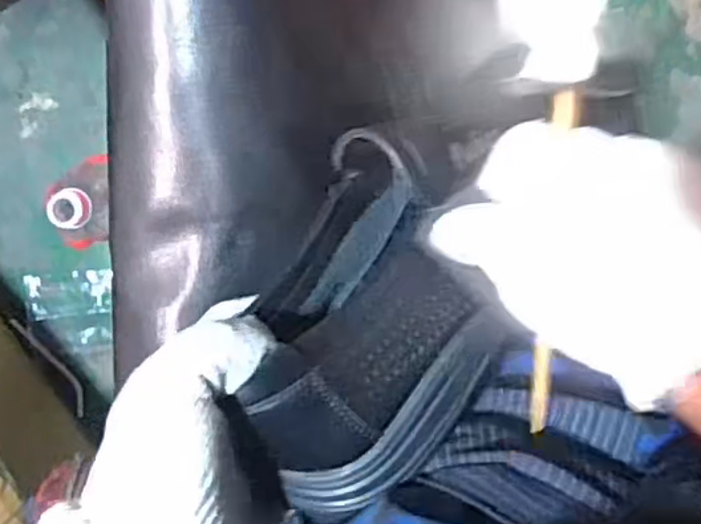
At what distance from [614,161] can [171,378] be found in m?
0.19

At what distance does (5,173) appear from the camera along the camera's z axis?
0.82m

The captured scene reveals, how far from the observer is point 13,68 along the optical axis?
31.43 inches

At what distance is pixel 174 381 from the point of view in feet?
0.90

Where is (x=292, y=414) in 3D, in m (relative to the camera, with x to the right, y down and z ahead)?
(-0.024, 0.060, 0.309)

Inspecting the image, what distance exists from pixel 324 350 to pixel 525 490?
0.10 meters

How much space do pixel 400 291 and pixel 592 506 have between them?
0.12m

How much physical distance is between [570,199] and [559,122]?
3.2 centimetres

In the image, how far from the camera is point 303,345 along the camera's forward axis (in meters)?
0.31

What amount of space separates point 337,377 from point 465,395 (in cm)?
6.5

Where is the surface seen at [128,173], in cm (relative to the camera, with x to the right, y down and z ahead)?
(-11.1, -4.5, 36.9)

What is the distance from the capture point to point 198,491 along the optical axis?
26.7 cm

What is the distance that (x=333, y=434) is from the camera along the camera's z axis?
31.6 centimetres

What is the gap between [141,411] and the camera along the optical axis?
27.4cm

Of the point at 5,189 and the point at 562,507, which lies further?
the point at 5,189

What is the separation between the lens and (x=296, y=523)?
330 millimetres

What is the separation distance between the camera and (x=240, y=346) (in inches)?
11.47

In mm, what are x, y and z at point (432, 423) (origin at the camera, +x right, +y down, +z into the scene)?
(35, 69, 337)

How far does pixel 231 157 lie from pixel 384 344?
0.11 m
